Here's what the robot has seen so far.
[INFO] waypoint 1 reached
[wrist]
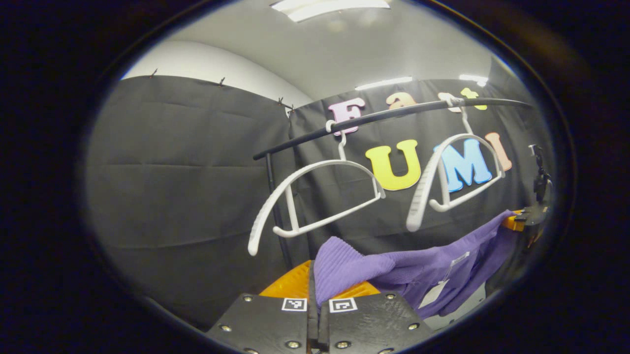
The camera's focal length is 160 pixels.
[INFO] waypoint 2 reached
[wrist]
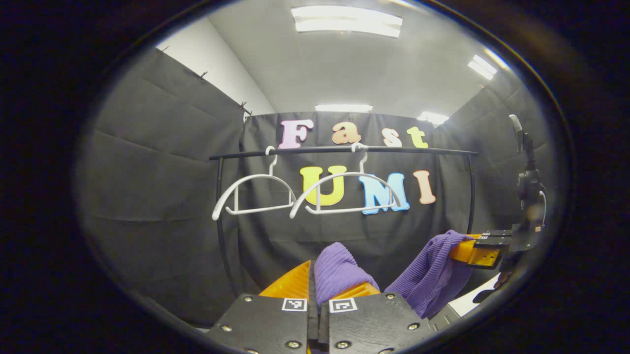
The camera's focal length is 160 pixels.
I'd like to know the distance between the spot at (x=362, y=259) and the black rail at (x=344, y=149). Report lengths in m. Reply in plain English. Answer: Measured point to point, the spot at (x=362, y=259) and the black rail at (x=344, y=149) are 0.817 m apart.
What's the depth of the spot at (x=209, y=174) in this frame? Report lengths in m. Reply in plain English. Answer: The camera sees the spot at (x=209, y=174) at a depth of 0.906 m.
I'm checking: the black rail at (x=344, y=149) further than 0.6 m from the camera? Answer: no
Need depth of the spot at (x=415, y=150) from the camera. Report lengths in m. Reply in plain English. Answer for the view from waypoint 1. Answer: The depth at the spot at (x=415, y=150) is 0.799 m.
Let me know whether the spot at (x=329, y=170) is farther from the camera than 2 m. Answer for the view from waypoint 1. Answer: no
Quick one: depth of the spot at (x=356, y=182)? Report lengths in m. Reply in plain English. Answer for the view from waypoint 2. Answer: The spot at (x=356, y=182) lies at roughly 1.100 m from the camera.
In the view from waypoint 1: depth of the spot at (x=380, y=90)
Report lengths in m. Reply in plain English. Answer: The spot at (x=380, y=90) lies at roughly 0.974 m from the camera.
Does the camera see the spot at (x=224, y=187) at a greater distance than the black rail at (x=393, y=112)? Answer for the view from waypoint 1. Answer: yes
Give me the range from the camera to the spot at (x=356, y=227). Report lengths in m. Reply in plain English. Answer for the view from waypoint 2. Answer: The spot at (x=356, y=227) sits 0.933 m from the camera.
